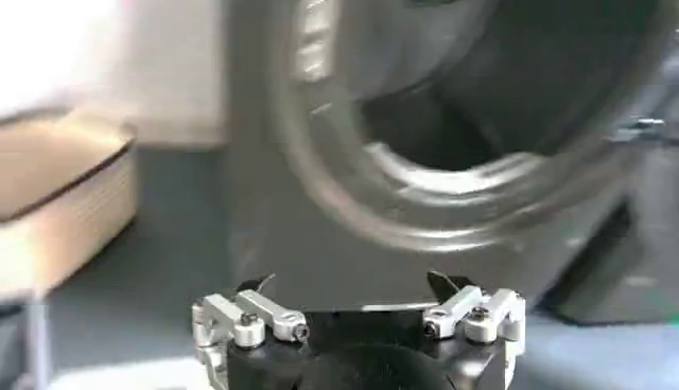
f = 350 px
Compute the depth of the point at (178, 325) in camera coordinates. about 0.700 m
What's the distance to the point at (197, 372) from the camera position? about 0.625 m
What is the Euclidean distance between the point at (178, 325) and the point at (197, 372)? about 0.117 m
